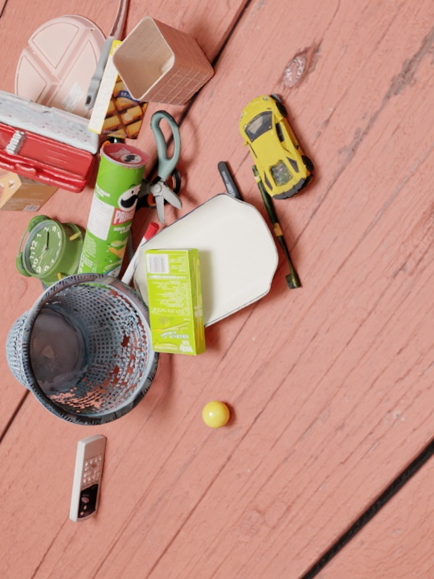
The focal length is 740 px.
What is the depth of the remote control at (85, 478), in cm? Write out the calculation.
Edges: (93, 435), (83, 520)
True size parallel to the image plane ~ 14.8 cm
Size in pixels = sqrt((93 - 83)**2 + (520 - 435)**2) = 86 px
Distance from the camera = focal length * true size / size in pixels = 740 * 14.8 / 86 = 127.3 cm
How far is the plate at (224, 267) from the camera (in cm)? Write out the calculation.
Edges: (145, 302), (267, 225)
True size parallel to the image plane ~ 21.3 cm
Size in pixels = sqrt((267 - 145)**2 + (302 - 225)**2) = 144 px
Distance from the camera = focal length * true size / size in pixels = 740 * 21.3 / 144 = 109.5 cm
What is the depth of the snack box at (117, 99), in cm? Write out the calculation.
Edges: (122, 41), (92, 132)
True size parallel to the image plane ~ 14.7 cm
Size in pixels = sqrt((122 - 92)**2 + (132 - 41)**2) = 96 px
Distance from the camera = focal length * true size / size in pixels = 740 * 14.7 / 96 = 113.3 cm
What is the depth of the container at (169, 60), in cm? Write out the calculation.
Edges: (128, 34), (191, 98)
True size parallel to the image plane ~ 13.0 cm
Size in pixels = sqrt((191 - 128)**2 + (98 - 34)**2) = 90 px
Distance from the camera = focal length * true size / size in pixels = 740 * 13.0 / 90 = 106.9 cm
